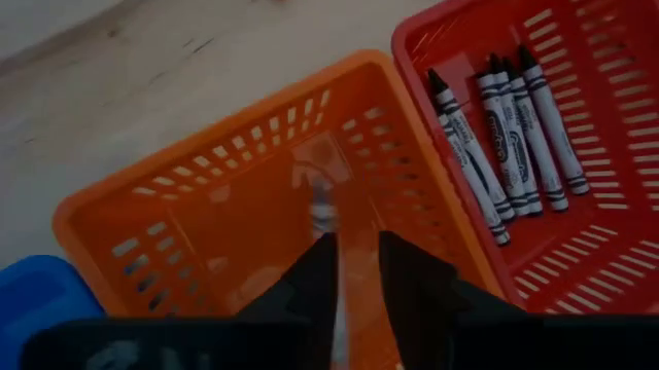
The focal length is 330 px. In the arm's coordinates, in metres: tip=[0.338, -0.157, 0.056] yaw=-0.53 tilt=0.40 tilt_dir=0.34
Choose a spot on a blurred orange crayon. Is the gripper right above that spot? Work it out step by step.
Blurred orange crayon: at (325, 206)
Spot straight below the gripper: (321, 221)
Offset right in the picture: about 0.002 m
Offset up in the picture: about 0.008 m
Picture right, in the arm's axes = (cos(yaw), sin(yaw)) = (cos(-0.53), sin(-0.53)) = (0.863, -0.506)
Picture up, in the arm's axes = (-sin(yaw), cos(yaw)) = (0.506, 0.863)
Move = offset right * picture right + offset up * picture up = 0.002 * (0.863, -0.506) + 0.008 * (0.506, 0.863) = (0.006, 0.006) m
Goal = tip + move = (0.338, -0.157) + (0.006, 0.006) = (0.344, -0.151) m
Length of the move = sqrt(0.006^2 + 0.006^2) = 0.008 m
Lined up (within 0.02 m)? 0.008 < 0.02, so yes
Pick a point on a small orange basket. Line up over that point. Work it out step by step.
Small orange basket: at (206, 217)
Spot straight below the gripper: (321, 221)
Offset right in the picture: about -0.054 m
Offset up in the picture: about 0.004 m
Picture right, in the arm's axes = (cos(yaw), sin(yaw)) = (cos(-0.53), sin(-0.53)) = (0.863, -0.506)
Picture up, in the arm's axes = (-sin(yaw), cos(yaw)) = (0.506, 0.863)
Move = offset right * picture right + offset up * picture up = -0.054 * (0.863, -0.506) + 0.004 * (0.506, 0.863) = (-0.045, 0.031) m
Goal = tip + move = (0.338, -0.157) + (-0.045, 0.031) = (0.293, -0.126) m
Length of the move = sqrt((-0.045)^2 + 0.031^2) = 0.055 m
Lined up to begin with (within 0.02 m)? 0.055 >= 0.02, so no
